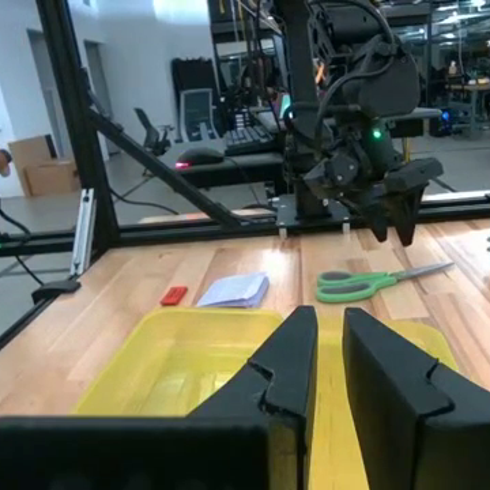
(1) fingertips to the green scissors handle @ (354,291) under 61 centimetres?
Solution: yes
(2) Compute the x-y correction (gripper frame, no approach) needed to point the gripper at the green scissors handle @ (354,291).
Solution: right: 6.7 centimetres, down: 18.9 centimetres
